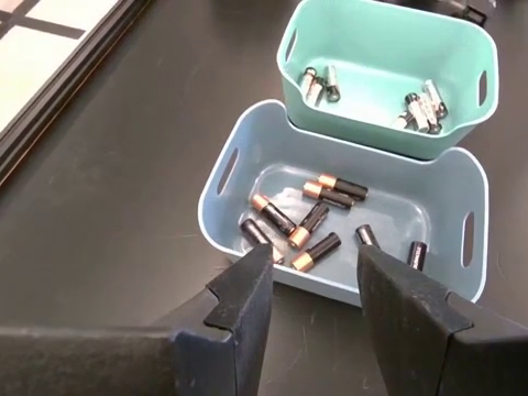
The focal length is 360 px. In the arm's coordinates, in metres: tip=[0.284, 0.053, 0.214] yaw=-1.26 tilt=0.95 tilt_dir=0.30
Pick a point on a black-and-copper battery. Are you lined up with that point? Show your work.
Black-and-copper battery: at (316, 216)
Where the gripper would land, going straight down: (295, 371)
Offset right in the picture ≈ 0.020 m
Offset up in the picture ≈ 0.125 m
Picture right, in the arm's axes = (cos(yaw), sin(yaw)) = (cos(-1.26), sin(-1.26)) = (0.306, -0.952)
Picture up, in the arm's axes = (-sin(yaw), cos(yaw)) = (0.952, 0.306)
Move = offset right × picture right + offset up × picture up = 0.020 × (0.306, -0.952) + 0.125 × (0.952, 0.306) = (0.125, 0.019) m
Target = tip + move = (0.284, 0.053) + (0.125, 0.019) = (0.409, 0.072) m
Distance to move = √(0.125² + 0.019²) = 0.126 m
Lined up (within 0.02 m)? 0.126 ≥ 0.02, so no
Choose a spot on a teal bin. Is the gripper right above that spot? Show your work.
Teal bin: at (392, 45)
Where the gripper would land, going straight down: (295, 371)
Offset right in the picture ≈ 0.115 m
Offset up in the picture ≈ 0.328 m
Picture right, in the arm's axes = (cos(yaw), sin(yaw)) = (cos(-1.26), sin(-1.26)) = (0.306, -0.952)
Picture up, in the arm's axes = (-sin(yaw), cos(yaw)) = (0.952, 0.306)
Move = offset right × picture right + offset up × picture up = 0.115 × (0.306, -0.952) + 0.328 × (0.952, 0.306) = (0.347, -0.009) m
Target = tip + move = (0.284, 0.053) + (0.347, -0.009) = (0.631, 0.044) m
Distance to move = √(0.347² + (-0.009)²) = 0.347 m
Lined up (within 0.02 m)? 0.347 ≥ 0.02, so no
